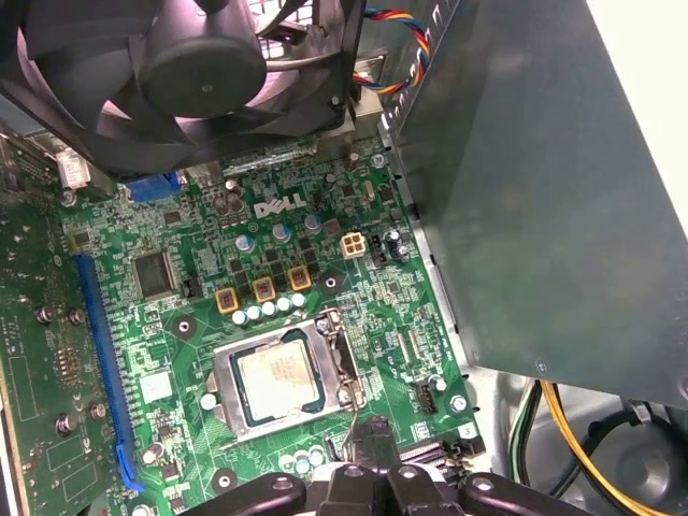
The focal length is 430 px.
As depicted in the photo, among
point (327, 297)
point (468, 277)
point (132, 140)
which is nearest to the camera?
point (132, 140)

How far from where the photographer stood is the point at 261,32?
124 millimetres

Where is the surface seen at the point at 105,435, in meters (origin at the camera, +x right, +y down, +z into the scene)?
(-0.101, 0.073, 0.178)

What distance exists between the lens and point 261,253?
21.6 cm

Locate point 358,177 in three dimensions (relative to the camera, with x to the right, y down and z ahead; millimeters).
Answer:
(8, -46, 228)

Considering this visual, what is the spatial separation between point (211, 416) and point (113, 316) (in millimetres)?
68

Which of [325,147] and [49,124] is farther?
[325,147]

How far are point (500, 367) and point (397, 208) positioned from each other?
9.4cm

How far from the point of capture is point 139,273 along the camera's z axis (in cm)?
20.9

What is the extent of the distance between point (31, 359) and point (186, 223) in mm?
92

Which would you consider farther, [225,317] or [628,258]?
[225,317]

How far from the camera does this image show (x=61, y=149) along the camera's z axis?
19.1 centimetres

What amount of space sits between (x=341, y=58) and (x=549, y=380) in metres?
0.132

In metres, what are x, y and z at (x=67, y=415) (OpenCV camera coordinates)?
(-0.101, 0.056, 0.153)

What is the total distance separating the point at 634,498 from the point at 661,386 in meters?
0.175

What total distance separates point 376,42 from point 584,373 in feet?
0.507

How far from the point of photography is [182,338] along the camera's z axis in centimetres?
20.7

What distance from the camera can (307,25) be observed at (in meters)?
0.153

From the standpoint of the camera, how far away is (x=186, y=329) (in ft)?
0.680

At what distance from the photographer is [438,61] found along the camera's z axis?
0.535 feet

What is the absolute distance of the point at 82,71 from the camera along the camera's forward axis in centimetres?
12.0

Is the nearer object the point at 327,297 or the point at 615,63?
the point at 615,63

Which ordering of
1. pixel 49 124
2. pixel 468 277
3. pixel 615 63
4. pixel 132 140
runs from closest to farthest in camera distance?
pixel 615 63 < pixel 49 124 < pixel 132 140 < pixel 468 277
